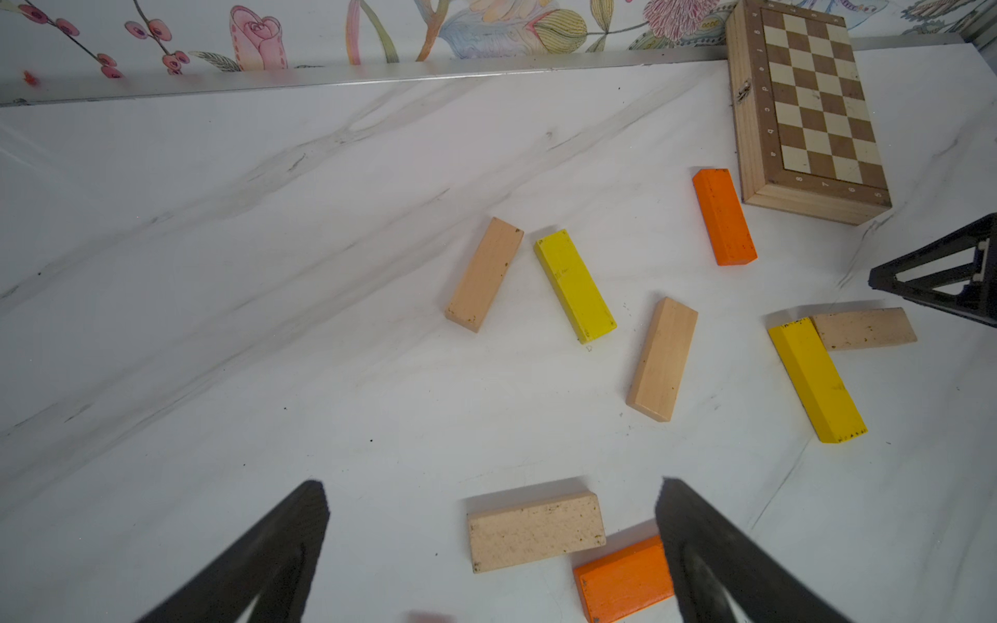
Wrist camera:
3D dist the orange block at pixel <714, 185> to the yellow block at pixel <825, 398> ... 18.8 cm.
the orange block at pixel <714, 185> tip-to-tip length ... 9.0 cm.
sensor-to-broad beige block at pixel <548, 528> distance ... 22.8 cm.
width (the yellow block at pixel <825, 398>) ... 3.4 cm.
